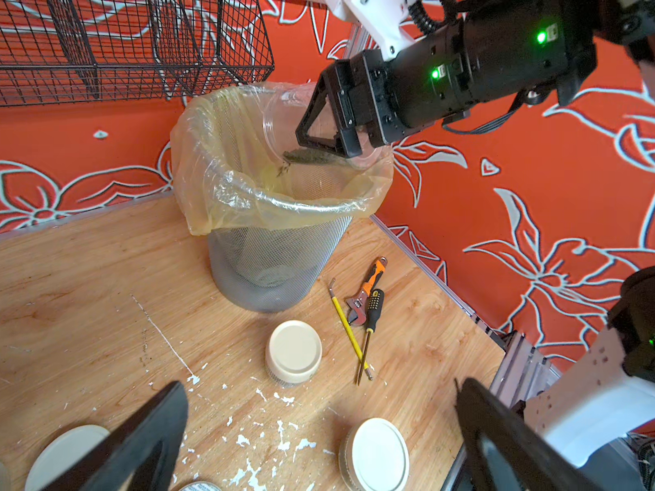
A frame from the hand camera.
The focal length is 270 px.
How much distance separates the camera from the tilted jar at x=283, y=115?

444 millimetres

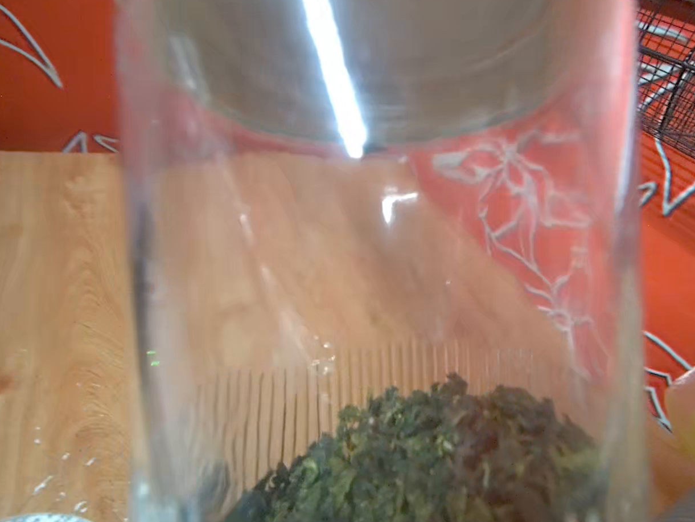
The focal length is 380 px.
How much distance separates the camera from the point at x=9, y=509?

269 millimetres

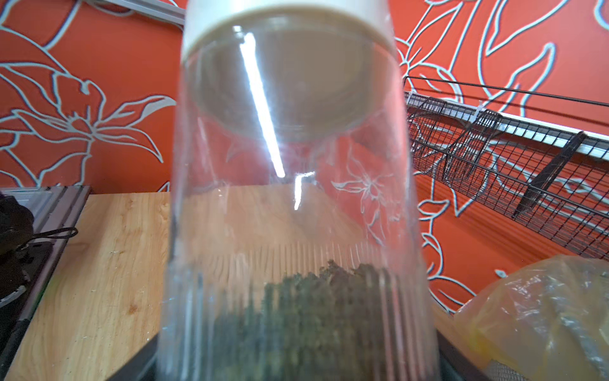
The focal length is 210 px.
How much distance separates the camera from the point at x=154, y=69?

528 millimetres

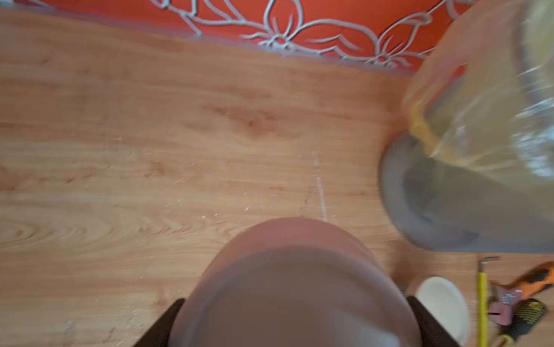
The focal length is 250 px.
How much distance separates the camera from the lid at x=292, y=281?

73 millimetres

